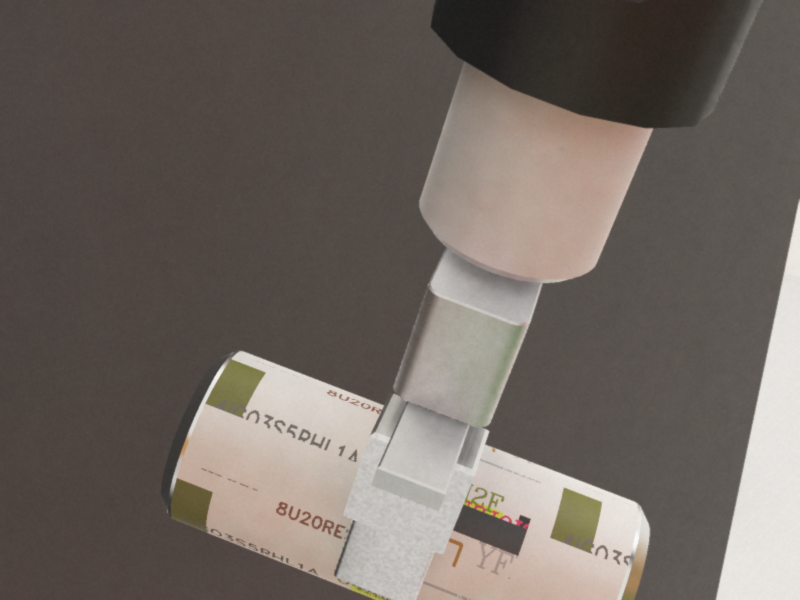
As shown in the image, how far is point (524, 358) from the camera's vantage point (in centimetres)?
68.3

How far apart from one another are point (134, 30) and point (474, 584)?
20.3cm

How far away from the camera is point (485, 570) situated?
0.334 meters

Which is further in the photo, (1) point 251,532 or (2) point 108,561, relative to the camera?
(2) point 108,561

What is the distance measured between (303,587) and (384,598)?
0.233 m

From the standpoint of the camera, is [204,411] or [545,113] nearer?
[545,113]

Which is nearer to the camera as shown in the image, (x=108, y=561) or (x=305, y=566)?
(x=305, y=566)

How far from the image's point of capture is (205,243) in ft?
1.476

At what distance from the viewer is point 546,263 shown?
11.46 inches

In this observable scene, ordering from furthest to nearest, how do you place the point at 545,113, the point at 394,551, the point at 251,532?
the point at 251,532 → the point at 394,551 → the point at 545,113

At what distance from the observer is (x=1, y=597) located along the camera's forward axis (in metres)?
0.422

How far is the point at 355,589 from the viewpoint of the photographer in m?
0.351

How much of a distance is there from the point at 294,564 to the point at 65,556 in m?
0.127

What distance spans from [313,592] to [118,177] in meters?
0.254

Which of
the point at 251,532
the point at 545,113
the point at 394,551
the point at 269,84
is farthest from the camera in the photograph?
the point at 269,84

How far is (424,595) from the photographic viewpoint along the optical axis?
34.0 centimetres

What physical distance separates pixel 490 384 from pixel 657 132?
47.8 centimetres

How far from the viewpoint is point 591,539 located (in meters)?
0.336

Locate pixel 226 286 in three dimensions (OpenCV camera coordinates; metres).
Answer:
(-0.066, -0.005, 0.466)

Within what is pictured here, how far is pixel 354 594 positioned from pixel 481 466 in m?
0.288

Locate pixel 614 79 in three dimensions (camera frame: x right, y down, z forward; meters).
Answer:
(0.044, -0.046, 0.255)

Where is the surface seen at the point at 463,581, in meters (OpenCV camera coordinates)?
(0.017, 0.077, 0.335)

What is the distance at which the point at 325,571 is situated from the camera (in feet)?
1.140
